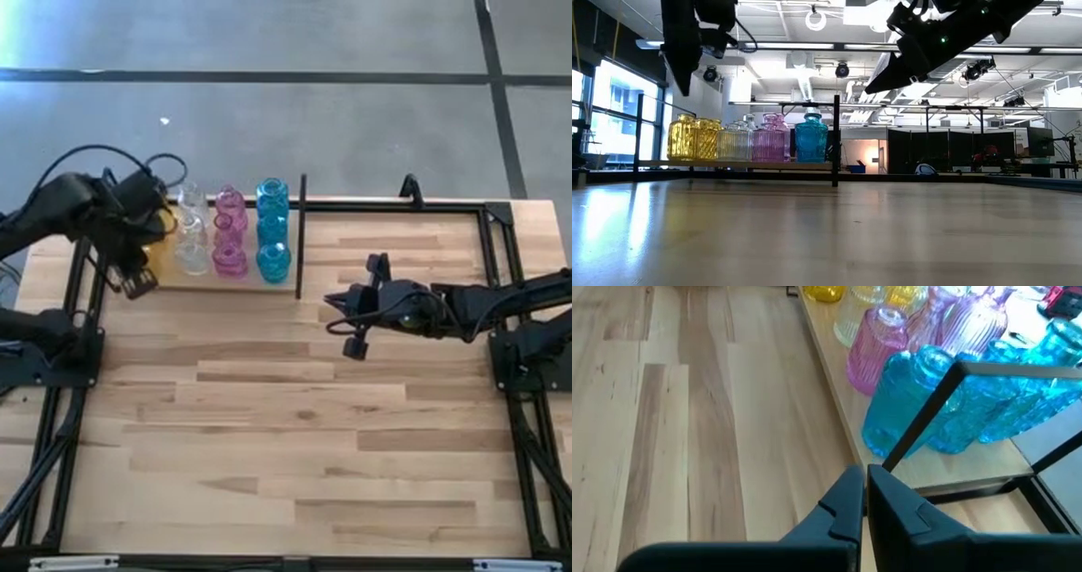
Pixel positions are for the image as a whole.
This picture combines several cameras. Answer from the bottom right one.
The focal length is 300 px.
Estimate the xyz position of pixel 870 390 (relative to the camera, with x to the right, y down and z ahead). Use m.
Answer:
(0.047, -0.041, 0.323)

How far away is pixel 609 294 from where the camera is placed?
0.398 meters

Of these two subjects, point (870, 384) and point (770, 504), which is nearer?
point (770, 504)

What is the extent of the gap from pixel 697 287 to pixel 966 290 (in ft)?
1.244

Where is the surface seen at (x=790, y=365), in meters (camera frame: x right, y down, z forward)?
(-0.048, -0.084, 0.400)

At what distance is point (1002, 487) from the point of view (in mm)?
356

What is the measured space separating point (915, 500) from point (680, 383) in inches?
12.67

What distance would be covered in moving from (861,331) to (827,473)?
14.8 centimetres

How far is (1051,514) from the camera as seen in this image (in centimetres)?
32.8

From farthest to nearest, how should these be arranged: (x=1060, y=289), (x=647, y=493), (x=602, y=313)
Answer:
1. (x=1060, y=289)
2. (x=602, y=313)
3. (x=647, y=493)

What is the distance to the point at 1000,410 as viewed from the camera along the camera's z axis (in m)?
0.263

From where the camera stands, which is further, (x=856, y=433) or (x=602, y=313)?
(x=602, y=313)

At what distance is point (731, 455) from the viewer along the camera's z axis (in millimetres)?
292

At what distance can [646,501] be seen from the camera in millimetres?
245

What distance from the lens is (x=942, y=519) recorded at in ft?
0.214

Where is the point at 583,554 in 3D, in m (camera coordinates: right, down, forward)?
(-0.168, 0.087, 0.212)

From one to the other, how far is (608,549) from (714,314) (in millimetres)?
326

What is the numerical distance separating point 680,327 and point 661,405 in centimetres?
13.8

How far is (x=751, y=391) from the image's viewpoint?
352 mm

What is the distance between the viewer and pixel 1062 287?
11.143 feet

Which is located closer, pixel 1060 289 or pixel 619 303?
pixel 619 303

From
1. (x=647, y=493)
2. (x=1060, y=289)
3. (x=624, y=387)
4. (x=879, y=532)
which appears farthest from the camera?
(x=1060, y=289)

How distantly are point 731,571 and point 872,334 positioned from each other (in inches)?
11.15
